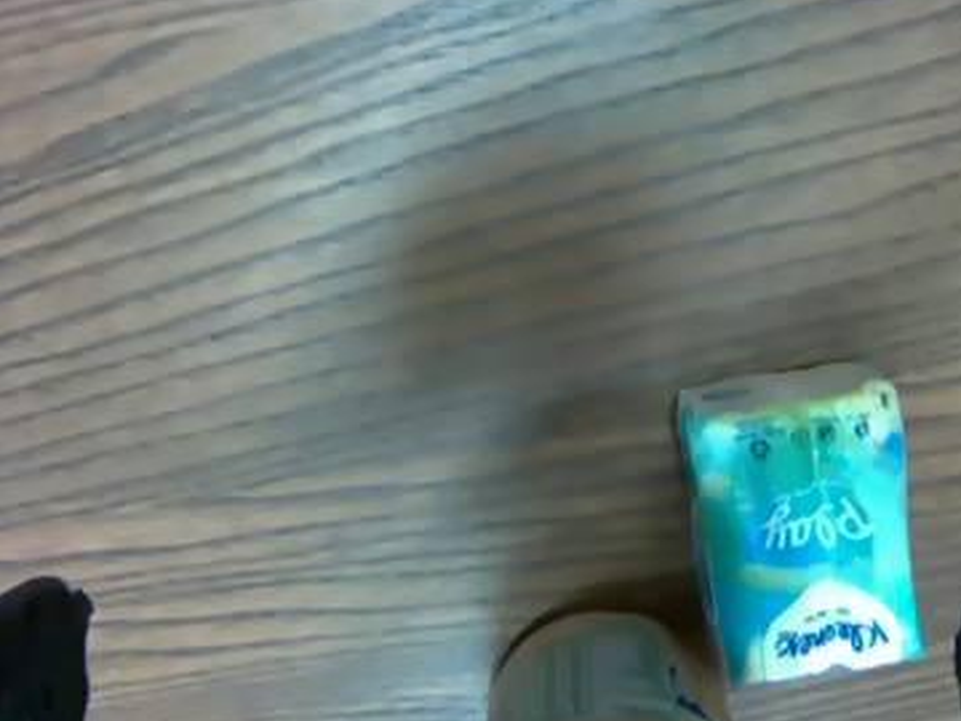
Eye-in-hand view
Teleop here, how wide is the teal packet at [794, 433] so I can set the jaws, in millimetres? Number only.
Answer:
50
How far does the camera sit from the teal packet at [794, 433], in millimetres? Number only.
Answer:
202
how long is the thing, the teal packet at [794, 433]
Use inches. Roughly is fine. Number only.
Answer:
3
